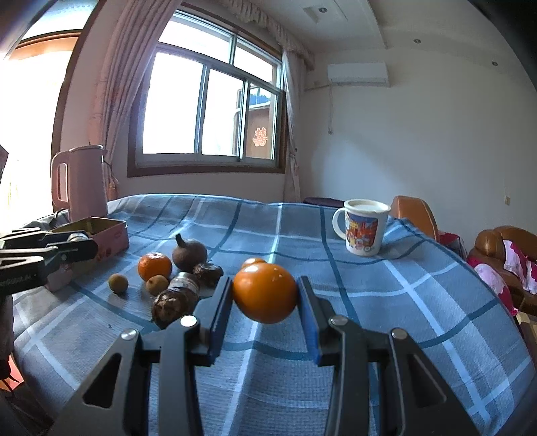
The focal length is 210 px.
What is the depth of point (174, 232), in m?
0.41
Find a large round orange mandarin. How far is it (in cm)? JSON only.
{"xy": [265, 292], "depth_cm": 9.9}
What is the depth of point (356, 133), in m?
2.14
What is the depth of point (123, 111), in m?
0.84
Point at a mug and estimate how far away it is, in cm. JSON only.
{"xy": [366, 217], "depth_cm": 33.9}
